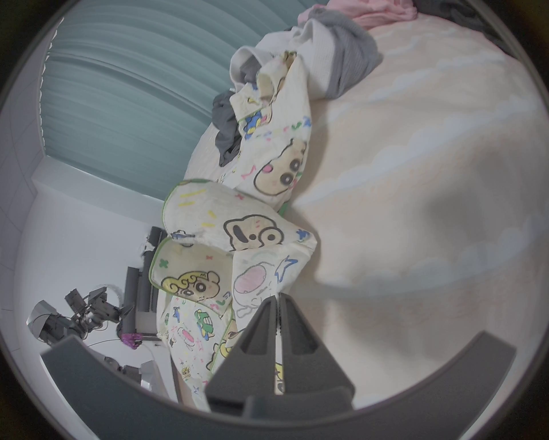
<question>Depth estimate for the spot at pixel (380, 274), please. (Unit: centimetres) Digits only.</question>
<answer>6.9</answer>
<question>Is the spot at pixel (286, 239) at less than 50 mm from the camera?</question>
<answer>no</answer>
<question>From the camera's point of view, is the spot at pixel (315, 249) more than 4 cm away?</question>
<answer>yes</answer>
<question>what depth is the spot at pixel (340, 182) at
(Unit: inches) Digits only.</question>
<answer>4.1</answer>
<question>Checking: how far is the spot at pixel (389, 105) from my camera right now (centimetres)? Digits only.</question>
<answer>8.3</answer>
